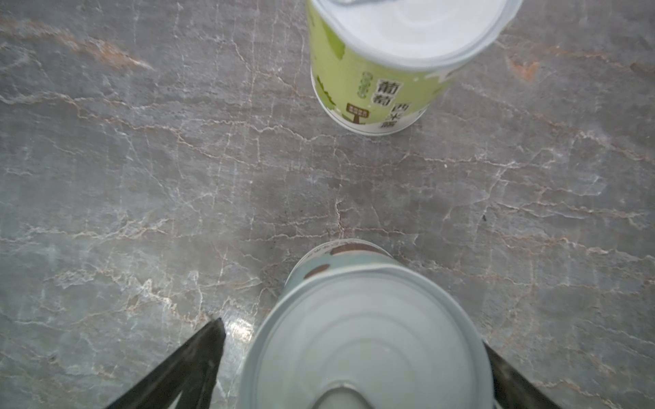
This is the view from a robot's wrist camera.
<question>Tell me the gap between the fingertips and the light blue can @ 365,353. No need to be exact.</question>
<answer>Distance is 3 centimetres.</answer>
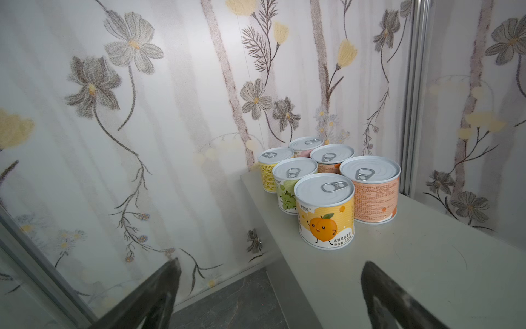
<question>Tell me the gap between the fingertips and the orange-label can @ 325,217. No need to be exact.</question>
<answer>Distance is 13 centimetres.</answer>
